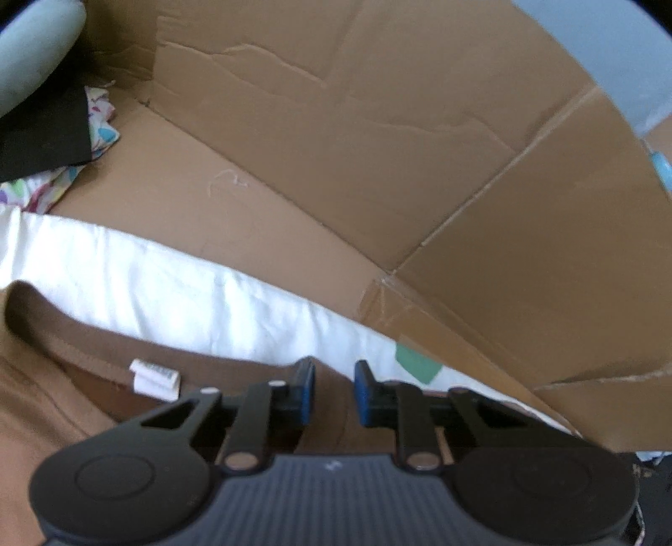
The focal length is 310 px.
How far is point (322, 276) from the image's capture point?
0.751 feet

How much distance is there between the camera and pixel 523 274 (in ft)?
0.625

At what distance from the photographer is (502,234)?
0.179 m

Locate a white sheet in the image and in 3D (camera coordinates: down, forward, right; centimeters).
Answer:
[177,294], at (0.3, 15.8, -8.8)

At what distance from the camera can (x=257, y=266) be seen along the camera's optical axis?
0.211 metres

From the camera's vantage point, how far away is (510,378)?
274 millimetres

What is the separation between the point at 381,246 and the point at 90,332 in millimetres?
205

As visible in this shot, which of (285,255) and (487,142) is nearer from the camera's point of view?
(487,142)

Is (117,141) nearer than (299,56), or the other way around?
(299,56)

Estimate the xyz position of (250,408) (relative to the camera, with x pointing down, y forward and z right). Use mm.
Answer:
(33, 79, -23)

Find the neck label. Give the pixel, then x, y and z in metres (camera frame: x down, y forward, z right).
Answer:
[156, 378], at (0.043, 0.127, -0.086)

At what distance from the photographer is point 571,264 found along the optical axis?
163mm

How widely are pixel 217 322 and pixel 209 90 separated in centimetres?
18.1

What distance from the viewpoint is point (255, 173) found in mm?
238

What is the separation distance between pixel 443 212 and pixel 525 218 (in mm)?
55

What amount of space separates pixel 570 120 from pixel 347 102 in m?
0.134

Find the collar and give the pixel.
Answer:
(63, 349)

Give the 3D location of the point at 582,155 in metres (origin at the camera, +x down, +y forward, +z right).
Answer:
(-0.070, 0.113, 0.131)

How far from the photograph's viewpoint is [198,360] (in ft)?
0.471
